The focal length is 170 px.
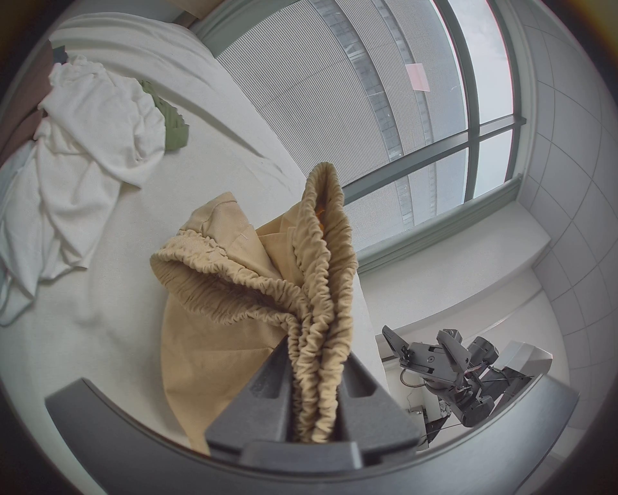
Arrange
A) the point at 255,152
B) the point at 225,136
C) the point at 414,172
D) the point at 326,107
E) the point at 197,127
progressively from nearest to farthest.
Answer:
the point at 197,127
the point at 225,136
the point at 255,152
the point at 326,107
the point at 414,172

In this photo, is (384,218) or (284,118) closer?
(284,118)

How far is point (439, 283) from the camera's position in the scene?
1.553 m

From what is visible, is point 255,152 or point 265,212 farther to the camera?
point 255,152

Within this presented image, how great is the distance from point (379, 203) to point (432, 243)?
3.109 ft

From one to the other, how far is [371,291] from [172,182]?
2082 millimetres

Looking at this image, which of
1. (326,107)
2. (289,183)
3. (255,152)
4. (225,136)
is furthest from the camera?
(326,107)

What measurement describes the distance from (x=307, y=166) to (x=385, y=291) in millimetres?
1606

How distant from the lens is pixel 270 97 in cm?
78.7

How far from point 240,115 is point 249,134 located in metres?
0.108

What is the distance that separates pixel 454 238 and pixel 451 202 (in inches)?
17.59

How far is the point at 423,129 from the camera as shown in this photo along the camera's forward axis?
39.62 inches

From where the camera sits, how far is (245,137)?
0.424 m

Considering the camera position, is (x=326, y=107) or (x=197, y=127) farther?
(x=326, y=107)

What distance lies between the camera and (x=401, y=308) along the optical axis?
1671mm

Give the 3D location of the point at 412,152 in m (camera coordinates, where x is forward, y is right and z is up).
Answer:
(1.167, 0.893, 0.818)

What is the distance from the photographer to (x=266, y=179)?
46.9cm

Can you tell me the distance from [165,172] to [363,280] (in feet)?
6.976

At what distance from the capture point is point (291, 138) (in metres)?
1.016

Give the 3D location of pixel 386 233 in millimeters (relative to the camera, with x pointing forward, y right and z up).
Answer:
(1750, 868, 168)

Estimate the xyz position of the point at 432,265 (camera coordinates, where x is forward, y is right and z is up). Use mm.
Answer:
(1673, 1453, -200)

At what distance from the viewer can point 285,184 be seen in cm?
61.1

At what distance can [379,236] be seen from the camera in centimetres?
176.8
